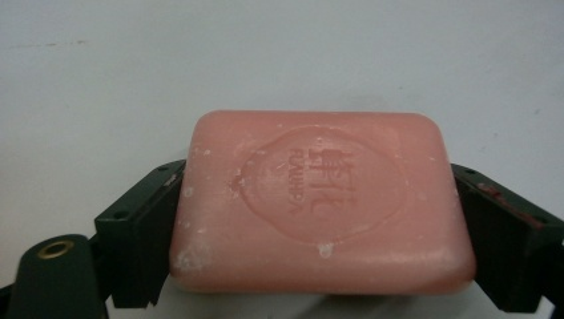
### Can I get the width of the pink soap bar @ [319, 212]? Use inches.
about 1.8 inches

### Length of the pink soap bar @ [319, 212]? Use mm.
about 66 millimeters

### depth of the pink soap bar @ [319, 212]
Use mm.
about 65 millimeters

